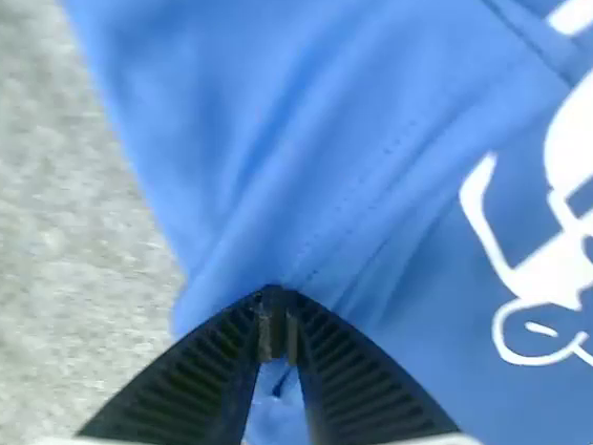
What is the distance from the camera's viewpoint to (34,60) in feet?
0.408

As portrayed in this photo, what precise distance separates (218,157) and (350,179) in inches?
1.36

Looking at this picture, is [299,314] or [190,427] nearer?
[190,427]

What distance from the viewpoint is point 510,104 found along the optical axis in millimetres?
109

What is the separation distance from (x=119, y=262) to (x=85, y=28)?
70mm

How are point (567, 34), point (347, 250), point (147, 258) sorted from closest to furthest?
1. point (567, 34)
2. point (347, 250)
3. point (147, 258)

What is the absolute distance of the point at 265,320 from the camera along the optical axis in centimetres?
11.7

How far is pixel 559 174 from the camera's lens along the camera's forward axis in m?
0.117

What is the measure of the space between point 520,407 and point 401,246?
0.231ft

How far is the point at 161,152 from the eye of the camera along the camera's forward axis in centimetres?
12.5

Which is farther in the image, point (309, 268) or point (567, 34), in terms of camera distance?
point (309, 268)

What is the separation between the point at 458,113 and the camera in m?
0.111

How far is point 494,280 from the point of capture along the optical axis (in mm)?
129

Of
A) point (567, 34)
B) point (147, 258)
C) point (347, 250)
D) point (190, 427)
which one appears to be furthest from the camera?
point (147, 258)

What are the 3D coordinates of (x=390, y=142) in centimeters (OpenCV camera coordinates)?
(2.3, -2.0, 11.6)

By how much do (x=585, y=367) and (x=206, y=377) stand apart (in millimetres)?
118

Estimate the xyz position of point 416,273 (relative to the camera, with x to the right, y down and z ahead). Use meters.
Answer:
(0.033, 0.014, 0.130)

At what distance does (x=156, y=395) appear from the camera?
90 millimetres

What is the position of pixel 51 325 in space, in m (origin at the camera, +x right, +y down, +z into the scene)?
(-0.084, 0.036, 0.168)

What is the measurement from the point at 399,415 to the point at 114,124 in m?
0.100

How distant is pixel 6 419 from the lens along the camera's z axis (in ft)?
0.638

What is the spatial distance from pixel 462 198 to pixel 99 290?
0.118 m
